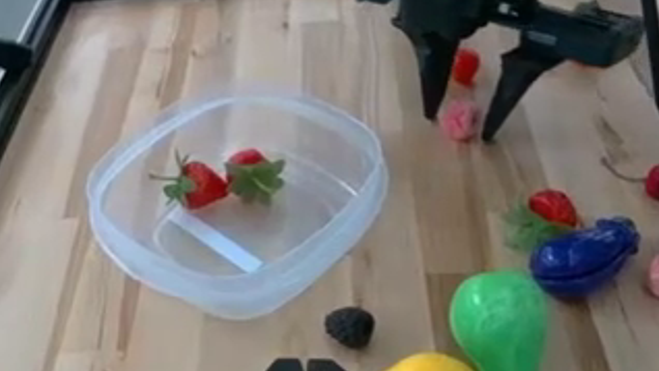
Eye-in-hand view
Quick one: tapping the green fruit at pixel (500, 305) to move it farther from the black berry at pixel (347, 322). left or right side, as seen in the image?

left

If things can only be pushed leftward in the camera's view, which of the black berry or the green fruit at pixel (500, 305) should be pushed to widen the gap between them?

the black berry

